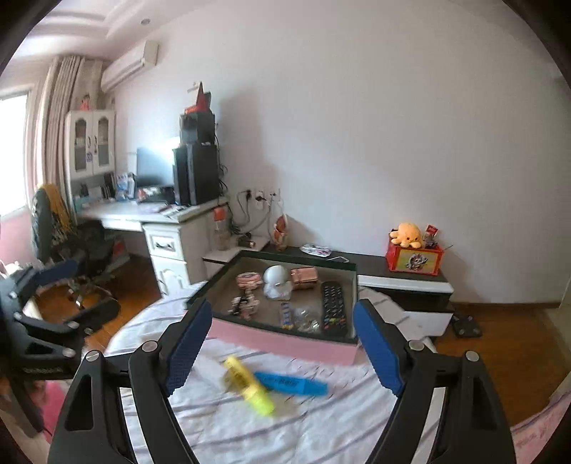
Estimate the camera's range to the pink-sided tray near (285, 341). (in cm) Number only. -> 29
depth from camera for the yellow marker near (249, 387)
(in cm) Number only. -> 23
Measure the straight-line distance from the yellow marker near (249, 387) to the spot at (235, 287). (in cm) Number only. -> 25
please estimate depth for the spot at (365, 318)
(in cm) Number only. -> 10
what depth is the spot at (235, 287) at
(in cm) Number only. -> 46
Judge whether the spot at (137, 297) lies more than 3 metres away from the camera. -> Nope
